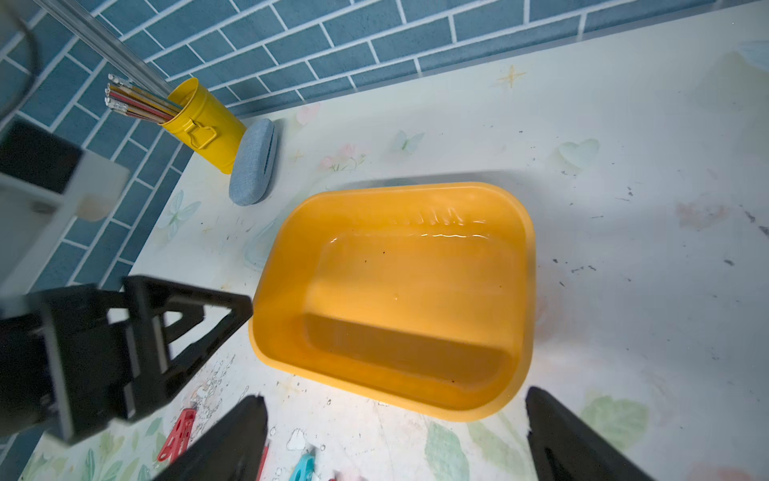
From where the picture was taken, the red clothespin at pixel x=177, y=441 is about 12.3 inches away.
The lateral shift required before the jaws line up with the red clothespin at pixel x=177, y=441 is 9.7 inches left.
The up/down move of the end effector in its own frame that lines it up with the red clothespin at pixel x=177, y=441 is 9.4 inches down.
